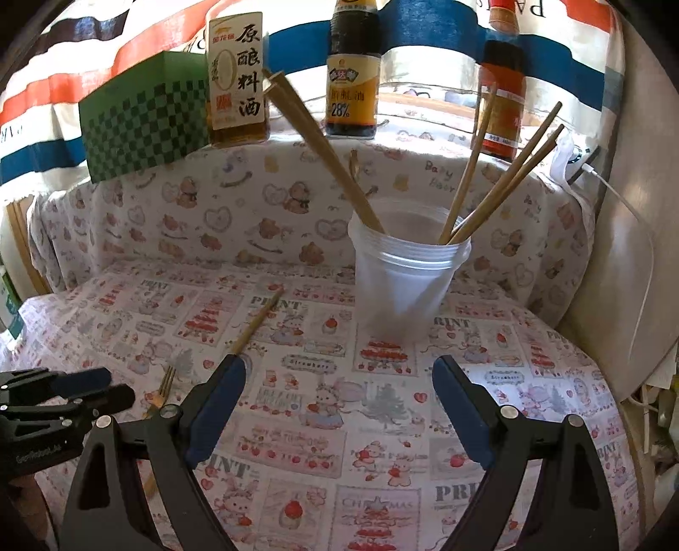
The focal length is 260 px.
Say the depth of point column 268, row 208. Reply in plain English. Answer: The camera is 269 mm from point column 268, row 208.
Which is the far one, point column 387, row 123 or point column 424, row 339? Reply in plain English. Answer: Point column 387, row 123.
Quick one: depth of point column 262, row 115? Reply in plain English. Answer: Estimated at 228 mm.
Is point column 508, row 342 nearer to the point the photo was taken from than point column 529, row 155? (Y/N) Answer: N.
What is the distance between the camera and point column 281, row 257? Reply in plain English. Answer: Maybe 309 mm.
